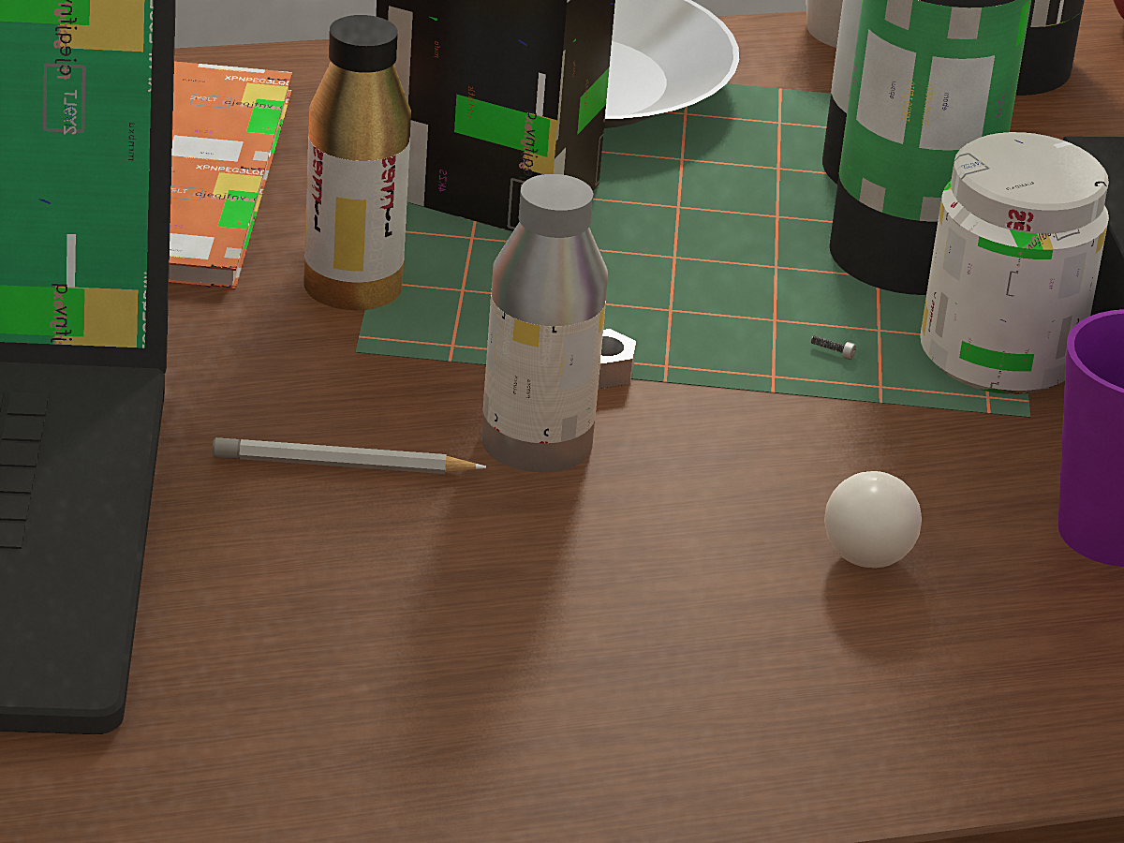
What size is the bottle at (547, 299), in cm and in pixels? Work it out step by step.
Real size ≈ 13.0 cm
Edge pixels: (535, 472), (557, 175)
Size in pixels = √((557 - 535)² + (472 - 175)²) = 298 px
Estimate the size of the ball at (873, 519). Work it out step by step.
Real size ≈ 3.9 cm
Edge pixels: (824, 519), (921, 519)
Size in pixels = 921 - 824 = 97 px
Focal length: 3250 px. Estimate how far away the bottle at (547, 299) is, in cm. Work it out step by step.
Depth = focal length × real size / size in pixels = 3250 × 13.0 / 298 = 141.8 cm
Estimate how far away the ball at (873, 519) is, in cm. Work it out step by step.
Depth = focal length × real size / size in pixels = 3250 × 3.9 / 97 = 130.7 cm
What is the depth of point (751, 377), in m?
1.46
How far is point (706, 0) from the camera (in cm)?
216.8
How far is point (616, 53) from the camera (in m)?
1.70
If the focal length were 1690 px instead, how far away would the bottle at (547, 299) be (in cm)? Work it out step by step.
Depth = focal length × real size / size in pixels = 1690 × 13.0 / 298 = 73.7 cm
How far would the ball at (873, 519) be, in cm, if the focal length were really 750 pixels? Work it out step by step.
Depth = focal length × real size / size in pixels = 750 × 3.9 / 97 = 30.2 cm
